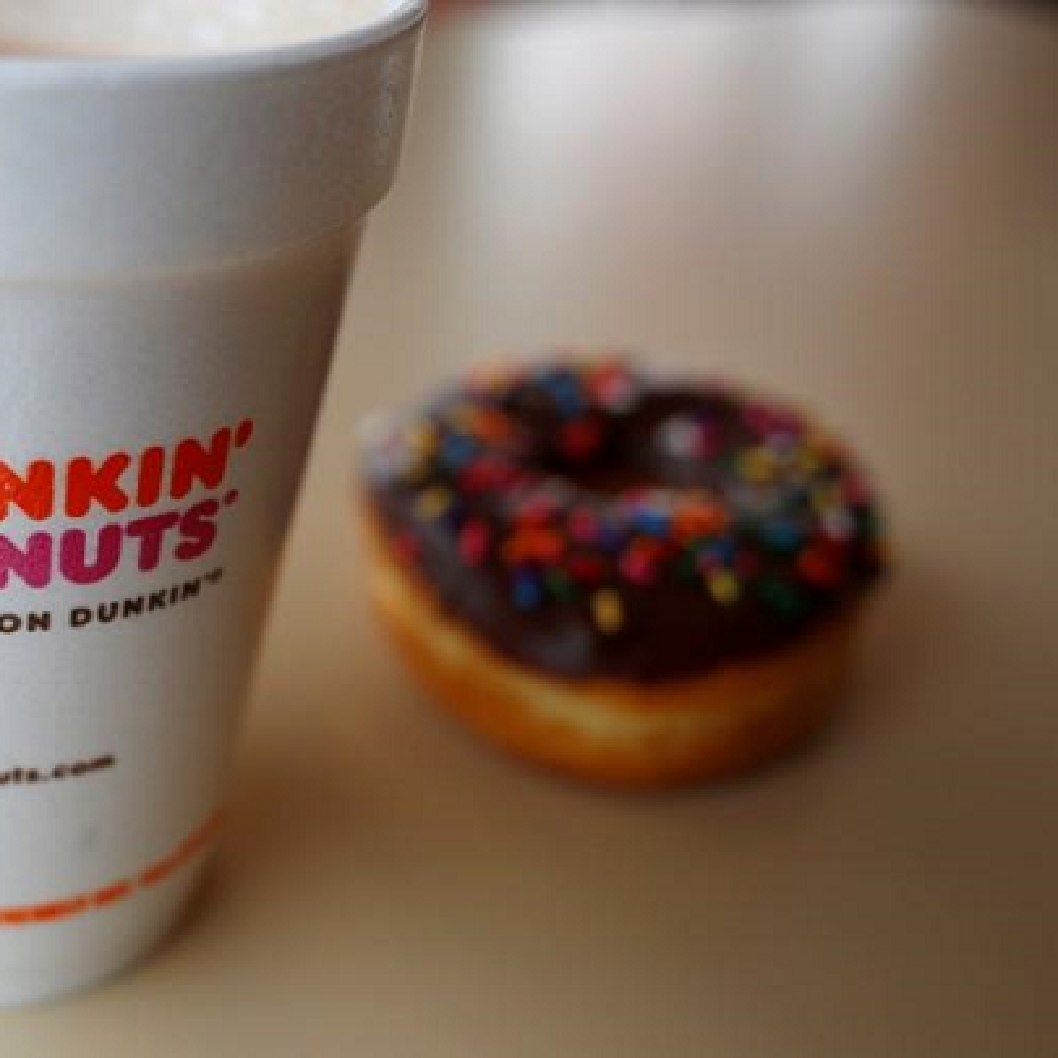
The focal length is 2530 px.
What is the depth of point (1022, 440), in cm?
51.4
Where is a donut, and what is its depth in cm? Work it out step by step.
Pixel: (620, 568)
Edge pixels: (364, 505), (855, 620)
Apparent span = sqrt((855 - 364)**2 + (620 - 505)**2) = 504 px
True span ~ 8.3 cm
Distance = focal length * true span / apparent span = 2530 * 8.3 / 504 = 41.7 cm
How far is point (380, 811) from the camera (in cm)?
39.0
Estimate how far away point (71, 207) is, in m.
0.275
